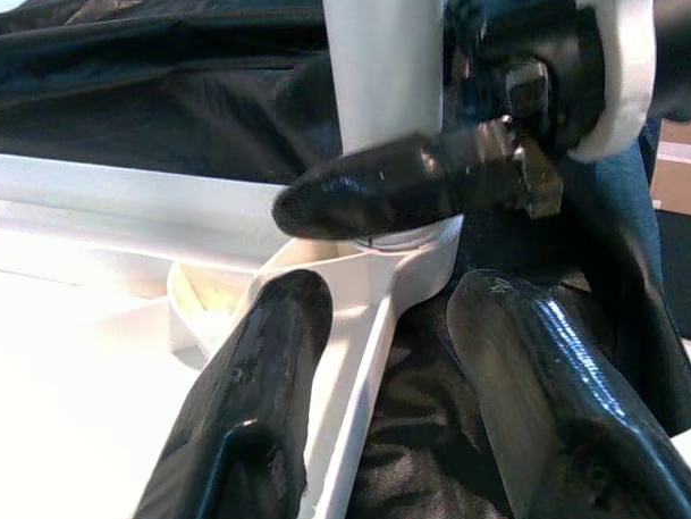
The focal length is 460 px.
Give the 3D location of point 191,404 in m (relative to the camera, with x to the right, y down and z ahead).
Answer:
(-0.022, 0.021, 0.065)

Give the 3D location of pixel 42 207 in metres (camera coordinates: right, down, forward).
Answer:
(-0.163, -0.028, 0.250)

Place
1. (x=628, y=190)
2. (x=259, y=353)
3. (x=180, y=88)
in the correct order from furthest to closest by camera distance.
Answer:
(x=180, y=88), (x=628, y=190), (x=259, y=353)

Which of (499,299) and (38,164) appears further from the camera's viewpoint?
(38,164)

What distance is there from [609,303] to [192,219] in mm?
194

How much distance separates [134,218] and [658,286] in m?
0.246

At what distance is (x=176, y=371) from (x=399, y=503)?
4.05 inches

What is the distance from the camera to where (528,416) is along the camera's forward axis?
0.065 metres

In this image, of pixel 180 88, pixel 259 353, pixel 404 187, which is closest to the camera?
pixel 259 353

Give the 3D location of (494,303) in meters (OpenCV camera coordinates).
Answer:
(0.025, 0.008, 0.078)

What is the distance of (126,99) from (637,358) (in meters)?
0.366

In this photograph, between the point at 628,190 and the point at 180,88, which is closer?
the point at 628,190

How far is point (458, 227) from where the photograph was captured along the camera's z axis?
0.189m

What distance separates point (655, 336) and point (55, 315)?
267 mm

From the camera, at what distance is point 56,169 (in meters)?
0.238

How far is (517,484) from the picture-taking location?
0.226ft

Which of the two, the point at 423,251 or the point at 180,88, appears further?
the point at 180,88

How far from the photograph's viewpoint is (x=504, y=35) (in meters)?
0.129

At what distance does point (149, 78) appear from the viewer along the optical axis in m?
0.358

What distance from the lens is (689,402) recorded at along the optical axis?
6.75 inches

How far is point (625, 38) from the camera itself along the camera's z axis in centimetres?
11.3

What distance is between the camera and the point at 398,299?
18.5 centimetres

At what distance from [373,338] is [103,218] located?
0.164 meters
